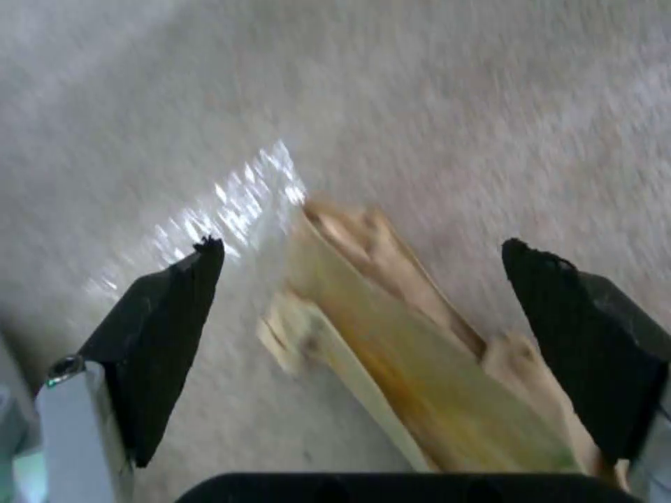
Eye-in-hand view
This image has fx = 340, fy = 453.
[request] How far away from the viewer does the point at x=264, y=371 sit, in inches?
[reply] Approx. 7.2 inches.
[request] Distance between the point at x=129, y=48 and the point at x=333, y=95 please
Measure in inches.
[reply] Approx. 6.1 inches.
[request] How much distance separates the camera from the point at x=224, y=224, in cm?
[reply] Approx. 20.5 centimeters.
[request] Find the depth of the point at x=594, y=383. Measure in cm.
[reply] Approx. 8.3 centimeters.
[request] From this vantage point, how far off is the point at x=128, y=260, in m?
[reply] Approx. 0.209 meters.
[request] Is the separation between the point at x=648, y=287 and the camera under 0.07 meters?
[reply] No.
